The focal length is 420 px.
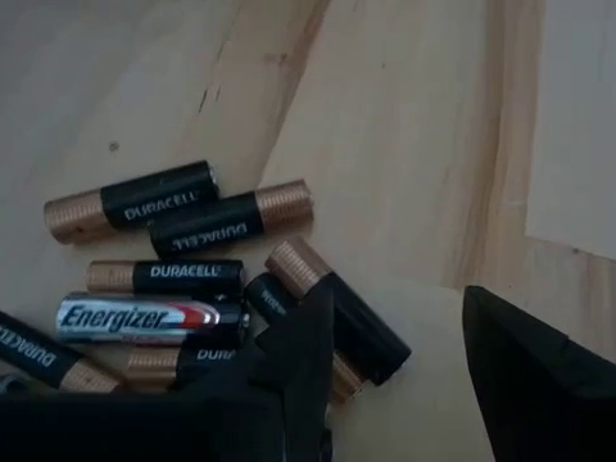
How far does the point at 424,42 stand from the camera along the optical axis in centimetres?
17.2

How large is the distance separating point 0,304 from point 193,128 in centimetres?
7.9

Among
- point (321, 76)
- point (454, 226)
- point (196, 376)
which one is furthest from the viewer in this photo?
point (321, 76)

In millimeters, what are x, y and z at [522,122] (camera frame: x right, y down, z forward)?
(84, -42, 155)

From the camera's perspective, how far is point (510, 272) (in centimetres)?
13.2

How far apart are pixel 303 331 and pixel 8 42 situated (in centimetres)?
17.1

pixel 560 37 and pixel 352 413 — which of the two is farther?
pixel 560 37

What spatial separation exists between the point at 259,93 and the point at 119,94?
51 millimetres

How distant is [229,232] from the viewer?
128 millimetres

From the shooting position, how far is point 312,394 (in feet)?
0.264

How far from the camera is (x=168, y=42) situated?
17.1 cm

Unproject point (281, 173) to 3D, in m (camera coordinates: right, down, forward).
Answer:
(-0.009, -0.020, 0.147)

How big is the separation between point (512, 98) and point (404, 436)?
0.132m

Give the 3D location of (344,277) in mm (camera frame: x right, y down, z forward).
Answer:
(12, 15, 132)

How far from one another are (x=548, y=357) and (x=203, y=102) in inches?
5.53

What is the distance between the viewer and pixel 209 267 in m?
0.125

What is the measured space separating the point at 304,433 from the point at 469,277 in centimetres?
8.0

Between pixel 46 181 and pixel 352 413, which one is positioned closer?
pixel 352 413

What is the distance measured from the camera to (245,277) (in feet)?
0.434

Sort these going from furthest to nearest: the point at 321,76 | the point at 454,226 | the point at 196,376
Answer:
the point at 321,76 → the point at 454,226 → the point at 196,376

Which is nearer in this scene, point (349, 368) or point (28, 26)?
point (349, 368)

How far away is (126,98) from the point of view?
16.0 centimetres

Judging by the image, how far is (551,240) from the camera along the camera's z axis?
0.136 meters
